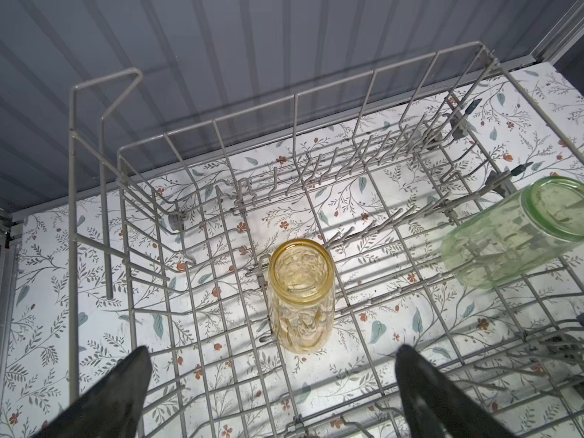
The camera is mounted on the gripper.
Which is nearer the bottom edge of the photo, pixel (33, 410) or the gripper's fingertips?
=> pixel (33, 410)
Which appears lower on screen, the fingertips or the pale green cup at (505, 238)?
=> the fingertips
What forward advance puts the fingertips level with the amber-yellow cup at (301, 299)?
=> about 9.5 cm
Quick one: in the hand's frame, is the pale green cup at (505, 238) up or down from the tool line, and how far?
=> down 4.3 cm
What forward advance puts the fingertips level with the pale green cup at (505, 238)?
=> about 15.3 cm
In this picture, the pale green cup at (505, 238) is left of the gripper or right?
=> right
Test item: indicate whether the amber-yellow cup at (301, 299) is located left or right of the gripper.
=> right
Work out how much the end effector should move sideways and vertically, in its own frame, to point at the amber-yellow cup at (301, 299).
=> right 2.5 cm and down 6.4 cm
